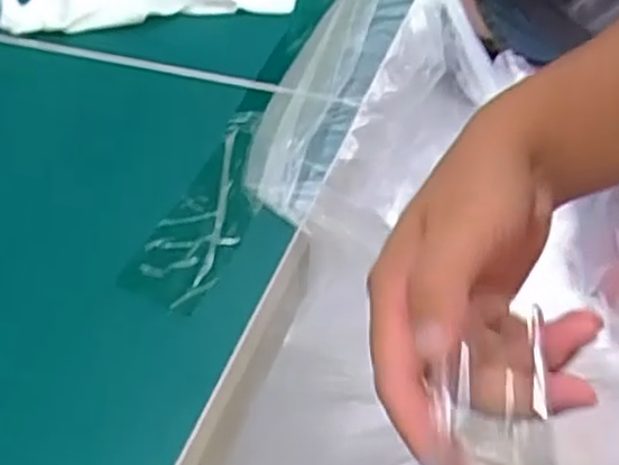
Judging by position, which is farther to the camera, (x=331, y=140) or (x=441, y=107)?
(x=441, y=107)

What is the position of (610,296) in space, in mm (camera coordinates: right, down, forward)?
(304, 64, 840)

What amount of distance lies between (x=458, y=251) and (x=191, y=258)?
13.1 cm

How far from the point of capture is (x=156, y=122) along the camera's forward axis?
49.7 cm

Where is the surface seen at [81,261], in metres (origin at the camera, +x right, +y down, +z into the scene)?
(-0.158, 0.020, 0.535)

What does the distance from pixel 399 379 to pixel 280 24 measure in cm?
28.7

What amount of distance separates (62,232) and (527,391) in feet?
1.09

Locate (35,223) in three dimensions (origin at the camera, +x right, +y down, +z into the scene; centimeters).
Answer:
(-18.8, -0.6, 52.7)

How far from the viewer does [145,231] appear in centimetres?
52.1

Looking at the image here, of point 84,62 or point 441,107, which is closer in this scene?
point 84,62

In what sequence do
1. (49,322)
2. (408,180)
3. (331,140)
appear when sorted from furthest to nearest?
(408,180), (49,322), (331,140)

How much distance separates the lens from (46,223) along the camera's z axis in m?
0.53

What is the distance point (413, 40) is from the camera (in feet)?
1.73

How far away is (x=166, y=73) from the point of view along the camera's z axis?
1.584ft

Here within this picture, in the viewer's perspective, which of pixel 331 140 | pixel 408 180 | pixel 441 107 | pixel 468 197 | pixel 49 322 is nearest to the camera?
pixel 468 197

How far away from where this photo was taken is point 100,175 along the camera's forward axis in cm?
51.6

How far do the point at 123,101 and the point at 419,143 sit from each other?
1.681 feet

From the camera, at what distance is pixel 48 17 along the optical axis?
516 millimetres

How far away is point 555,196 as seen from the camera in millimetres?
383

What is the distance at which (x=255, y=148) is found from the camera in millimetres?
426

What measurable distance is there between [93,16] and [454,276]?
33.8cm

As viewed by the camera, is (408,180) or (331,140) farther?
(408,180)

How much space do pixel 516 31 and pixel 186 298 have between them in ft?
2.40
